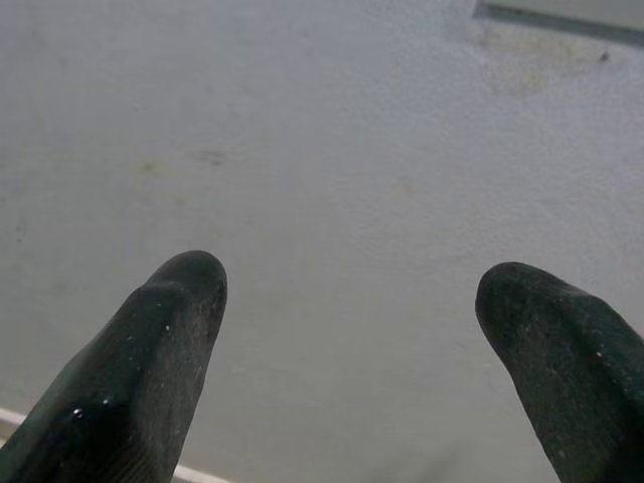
Input: What distance separates the spot at (414, 79) from the camera?
Output: 12.3 inches
Input: What distance separates the spot at (412, 260) from the camera?
Output: 15.5 inches
Input: Who's farther from the camera here, the spot at (48, 171) or the spot at (378, 180)?
Output: the spot at (48, 171)
Input: The spot at (521, 319) is how far from the camera?
Output: 3.4 inches
Input: Distance from the spot at (521, 319) to the spot at (170, 49)?
Output: 14.2 inches
